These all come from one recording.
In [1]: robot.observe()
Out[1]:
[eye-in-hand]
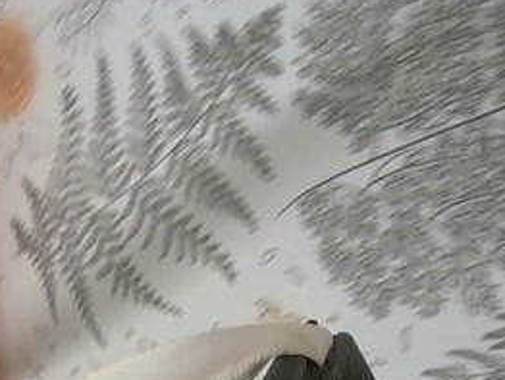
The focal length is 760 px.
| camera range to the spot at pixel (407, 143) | 22 centimetres |
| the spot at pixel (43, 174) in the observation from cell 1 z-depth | 31 centimetres |
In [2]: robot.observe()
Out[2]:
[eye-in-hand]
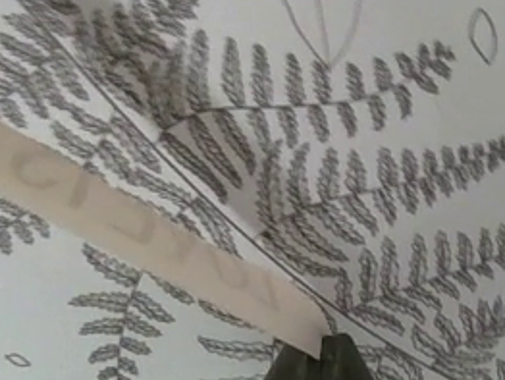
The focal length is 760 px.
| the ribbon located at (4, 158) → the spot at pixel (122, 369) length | 5 centimetres |
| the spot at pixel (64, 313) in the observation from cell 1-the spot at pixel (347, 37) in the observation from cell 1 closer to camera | the spot at pixel (347, 37) in the observation from cell 1 |
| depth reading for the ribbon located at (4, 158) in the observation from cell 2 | 13 centimetres |
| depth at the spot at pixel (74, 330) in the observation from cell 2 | 14 centimetres |
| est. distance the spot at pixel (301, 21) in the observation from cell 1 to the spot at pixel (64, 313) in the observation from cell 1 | 15 centimetres |
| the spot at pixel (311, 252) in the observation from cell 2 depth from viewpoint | 14 centimetres |
